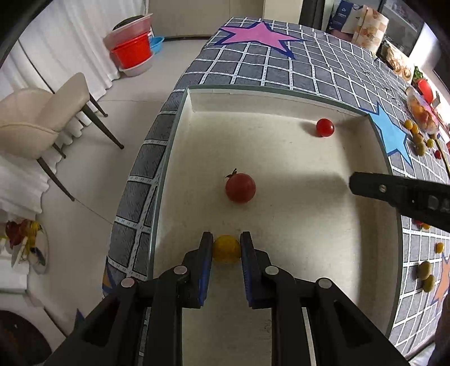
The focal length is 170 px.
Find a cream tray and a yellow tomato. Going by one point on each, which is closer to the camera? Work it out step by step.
Cream tray: at (174, 157), depth ≈ 13.4 cm
Yellow tomato: at (226, 248), depth ≈ 11.1 cm
Compare the depths: 11.1 < 13.4
Closer: yellow tomato
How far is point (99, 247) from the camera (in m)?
0.652
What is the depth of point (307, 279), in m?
0.117
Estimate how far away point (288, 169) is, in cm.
14.9
